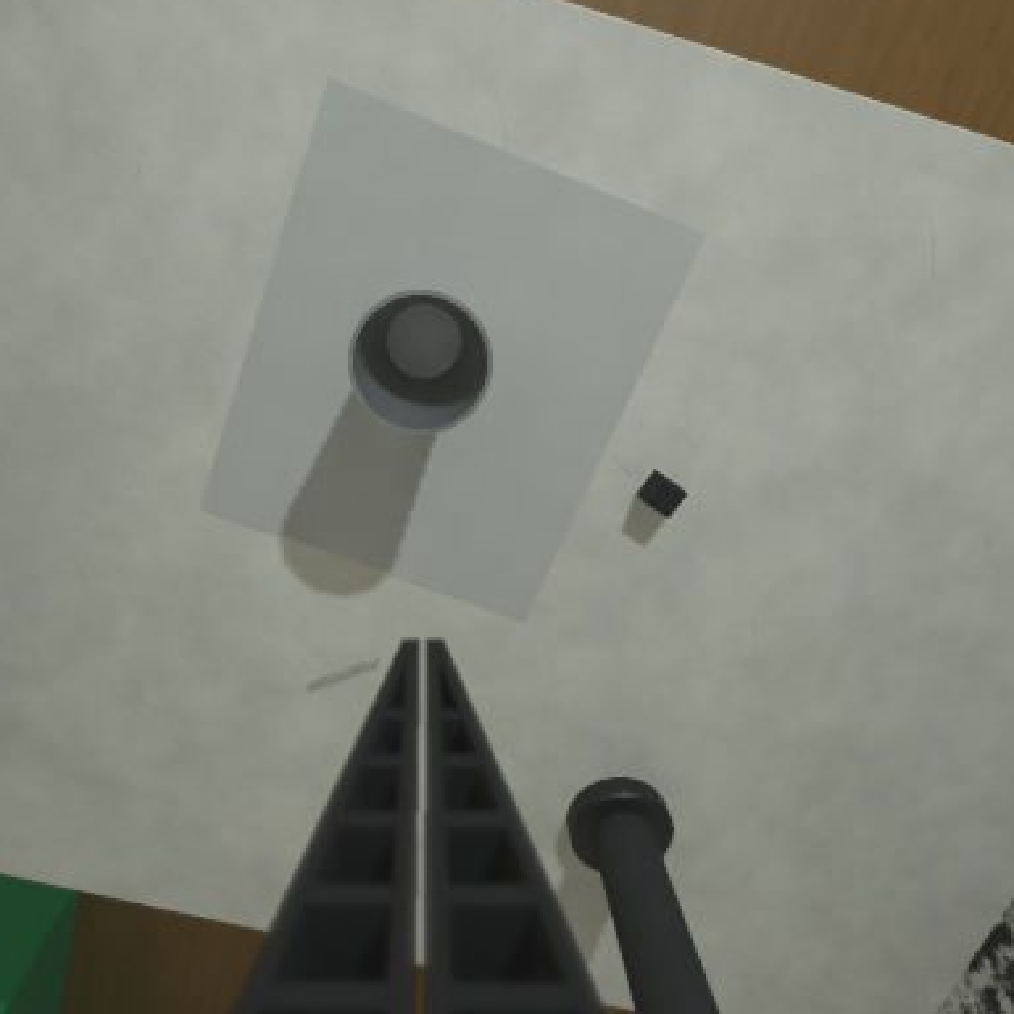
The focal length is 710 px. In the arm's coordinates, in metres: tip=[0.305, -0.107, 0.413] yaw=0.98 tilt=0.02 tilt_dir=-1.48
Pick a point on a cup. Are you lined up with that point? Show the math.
Cup: at (420, 362)
Where the gripper would land: (434, 350)
Error right in the picture: about -0.010 m
Error up in the picture: about -0.008 m
Picture right, in the arm's axes = (cos(yaw), sin(yaw)) = (cos(0.98), sin(0.98)) = (0.557, 0.830)
Picture up, in the arm's axes = (-sin(yaw), cos(yaw)) = (-0.830, 0.557)
Move = error right * picture right + error up * picture up = -0.010 * (0.557, 0.830) + (-0.008) * (-0.830, 0.557) = (0.001, -0.013) m
Target = tip + move = (0.305, -0.107) + (0.001, -0.013) = (0.306, -0.120) m
Distance to move = sqrt(0.001^2 + (-0.013)^2) = 0.013 m
Lined up (within 0.02 m)? 0.013 < 0.02, so yes
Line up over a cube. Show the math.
Cube: at (662, 493)
Where the gripper would land: (434, 350)
Error right in the picture: about 0.168 m
Error up in the picture: about -0.098 m
Picture right, in the arm's axes = (cos(yaw), sin(yaw)) = (cos(0.98), sin(0.98)) = (0.557, 0.830)
Picture up, in the arm's axes = (-sin(yaw), cos(yaw)) = (-0.830, 0.557)
Move = error right * picture right + error up * picture up = 0.168 * (0.557, 0.830) + (-0.098) * (-0.830, 0.557) = (0.175, 0.085) m
Target = tip + move = (0.305, -0.107) + (0.175, 0.085) = (0.480, -0.022) m
Distance to move = sqrt(0.175^2 + 0.085^2) = 0.195 m
Lined up to begin with (within 0.02 m)? 0.195 >= 0.02, so no
